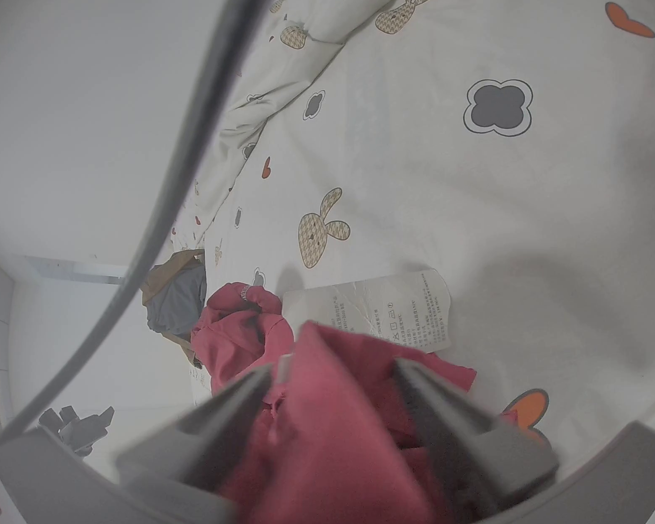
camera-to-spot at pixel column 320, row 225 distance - 21.4 cm
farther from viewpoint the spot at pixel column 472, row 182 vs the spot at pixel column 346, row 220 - the spot at pixel column 346, row 220
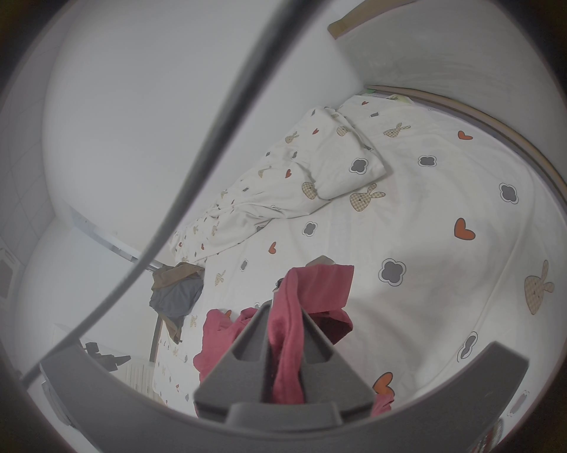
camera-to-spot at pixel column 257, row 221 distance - 56.6 cm
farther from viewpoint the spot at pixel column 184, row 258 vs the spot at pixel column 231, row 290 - the spot at pixel column 184, row 258
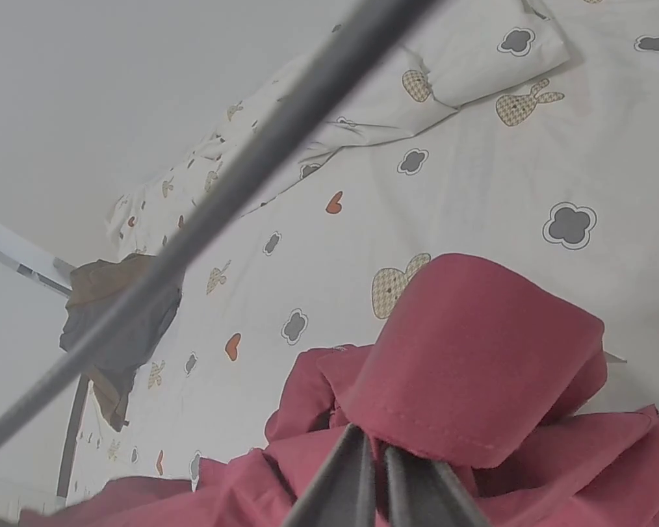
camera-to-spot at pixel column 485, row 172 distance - 33.2 cm
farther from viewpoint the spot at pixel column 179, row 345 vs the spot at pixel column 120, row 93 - the spot at pixel column 120, row 93
